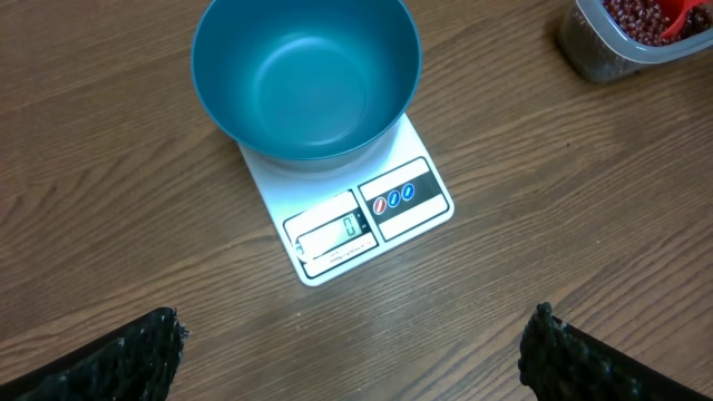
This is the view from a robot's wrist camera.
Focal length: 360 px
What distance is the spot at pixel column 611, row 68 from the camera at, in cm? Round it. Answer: About 35 cm from the camera.
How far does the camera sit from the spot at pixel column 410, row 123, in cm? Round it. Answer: 34 cm from the camera.
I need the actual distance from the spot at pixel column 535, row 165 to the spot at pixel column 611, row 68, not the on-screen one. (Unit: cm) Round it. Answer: I get 12 cm.
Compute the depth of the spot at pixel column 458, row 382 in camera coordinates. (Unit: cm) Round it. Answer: I'd estimate 31 cm.
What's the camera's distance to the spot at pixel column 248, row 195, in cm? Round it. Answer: Maybe 34 cm.
